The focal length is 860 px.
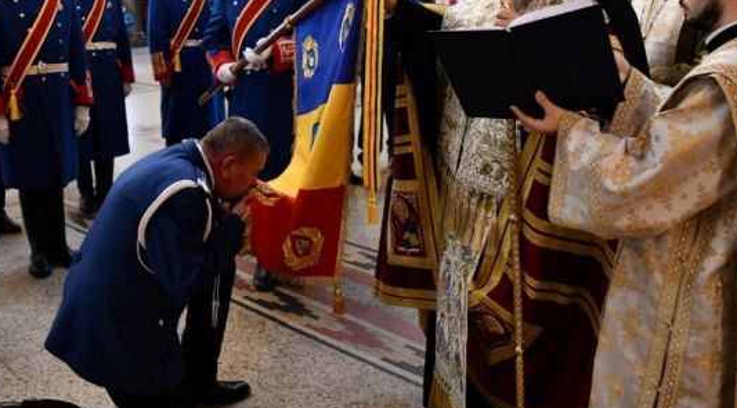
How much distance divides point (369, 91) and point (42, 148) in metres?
2.85

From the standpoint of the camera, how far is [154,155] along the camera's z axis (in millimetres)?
2700

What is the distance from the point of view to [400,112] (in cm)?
285

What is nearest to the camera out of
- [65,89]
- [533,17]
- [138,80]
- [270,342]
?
[533,17]

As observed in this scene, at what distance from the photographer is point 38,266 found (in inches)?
186

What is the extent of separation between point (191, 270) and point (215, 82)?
105 inches

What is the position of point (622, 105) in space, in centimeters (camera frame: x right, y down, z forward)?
(64, -25, 222)

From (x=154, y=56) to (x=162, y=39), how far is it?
0.44ft

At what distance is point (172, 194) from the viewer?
245cm

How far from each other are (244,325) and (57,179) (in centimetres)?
154

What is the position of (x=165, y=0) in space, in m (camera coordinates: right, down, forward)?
(-1.46, -1.46, 6.05)

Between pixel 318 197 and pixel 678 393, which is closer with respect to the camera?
pixel 678 393

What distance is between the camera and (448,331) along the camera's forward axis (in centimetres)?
279

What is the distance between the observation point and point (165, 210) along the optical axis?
97.2 inches

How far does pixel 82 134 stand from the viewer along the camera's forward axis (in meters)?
5.55

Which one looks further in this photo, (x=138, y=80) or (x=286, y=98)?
(x=138, y=80)

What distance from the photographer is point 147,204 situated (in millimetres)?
2504

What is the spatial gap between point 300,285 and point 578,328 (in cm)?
219

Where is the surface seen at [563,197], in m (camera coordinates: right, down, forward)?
(0.48, -0.02, 2.16)

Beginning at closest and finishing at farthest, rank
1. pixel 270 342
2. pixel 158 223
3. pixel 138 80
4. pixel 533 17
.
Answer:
pixel 533 17 → pixel 158 223 → pixel 270 342 → pixel 138 80

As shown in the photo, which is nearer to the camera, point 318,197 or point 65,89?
point 318,197

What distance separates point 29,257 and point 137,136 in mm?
4245

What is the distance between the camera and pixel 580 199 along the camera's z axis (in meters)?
2.11
